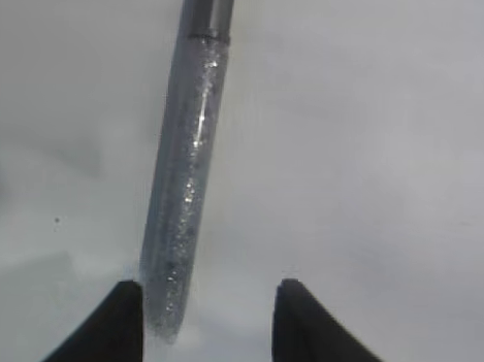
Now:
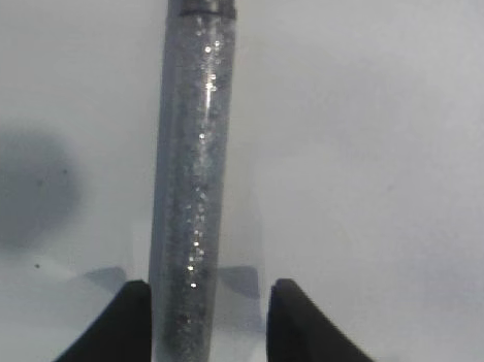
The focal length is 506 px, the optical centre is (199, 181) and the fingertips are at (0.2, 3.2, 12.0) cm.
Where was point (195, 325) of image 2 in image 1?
[179, 271]
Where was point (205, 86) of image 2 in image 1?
[203, 90]
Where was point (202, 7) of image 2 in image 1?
[206, 33]
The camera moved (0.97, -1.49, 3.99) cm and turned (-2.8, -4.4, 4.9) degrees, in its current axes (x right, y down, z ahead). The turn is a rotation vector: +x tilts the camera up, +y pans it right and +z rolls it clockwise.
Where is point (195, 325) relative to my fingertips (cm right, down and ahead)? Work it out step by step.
Match in image 1: (179, 271)
Lens distortion: small
Corrected for the turn = (179, 271) rotated by (2.8, 4.4, -4.9) degrees = (224, 245)
Parallax in y = 245 − 325 = -80 px
Pixels from centre = 245 − 181 = 64 px
Depth = (focal length × move down − pixels from centre × move ahead) / parallax = (506 × (-1.49) − 64 × 3.99) / (-80) = (-753.94 − 255.36) / (-80) = -1009.3 / (-80) = 12.6 cm
Right of the camera = (x − centre x) × depth / focal length = (195 − 199) × 12.6 / 506 = -0.1 cm
Down from the camera = (y − centre y) × depth / focal length = (325 − 181) × 12.6 / 506 = 3.6 cm
Offset = (right, down, depth) − fingertips = (-0.1, 3.6, 12.6) − (0.2, 3.2, 12.0) = (-0.3, 0.4, 0.6) cm
Between the fingers? yes
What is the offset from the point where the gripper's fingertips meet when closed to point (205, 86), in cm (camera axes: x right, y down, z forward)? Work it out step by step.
Match in image 1: (203, 90)
Lens distortion: small
Corrected for the turn = (203, 90) rotated by (2.8, 4.4, -4.9) degrees = (233, 62)
Parallax in x = 233 − 205 = 28 px
Pixels from centre = 233 − 199 = 34 px
Depth = (focal length × move right − pixels from centre × move ahead) / parallax = (506 × 0.97 − 34 × 3.99) / 28 = (490.82 − 135.66) / 28 = 355.16 / 28 = 12.7 cm
Right of the camera = (x − centre x) × depth / focal length = (205 − 199) × 12.7 / 506 = 0.2 cm
Down from the camera = (y − centre y) × depth / focal length = (86 − 181) × 12.7 / 506 = -2.4 cm
Offset = (right, down, depth) − fingertips = (0.2, -2.4, 12.7) − (0.2, 3.2, 12.0) = (0.0, -5.6, 0.7) cm
Between the fingers? no
